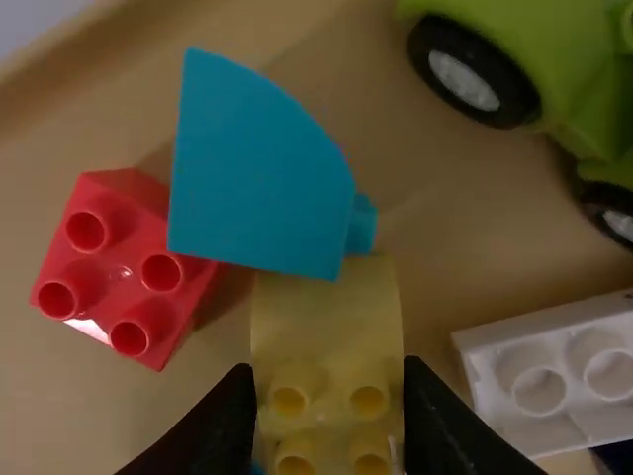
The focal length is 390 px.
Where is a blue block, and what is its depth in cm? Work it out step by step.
Location: (264, 198)
Opposite edges: (175, 152), (352, 177)
Size in pixels = √((352 - 175)² + (177 - 152)²) = 179 px
True size ≈ 2.9 cm
Distance from the camera = focal length × true size / size in pixels = 390 × 2.9 / 179 = 6.3 cm
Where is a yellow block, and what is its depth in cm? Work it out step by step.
Location: (326, 338)
Opposite edges: (253, 365), (402, 365)
Size in pixels = 402 - 253 = 149 px
True size ≈ 3.0 cm
Distance from the camera = focal length × true size / size in pixels = 390 × 3.0 / 149 = 7.9 cm
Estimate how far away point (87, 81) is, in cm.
9.1
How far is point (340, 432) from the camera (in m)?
0.08
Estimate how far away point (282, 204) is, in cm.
6.4
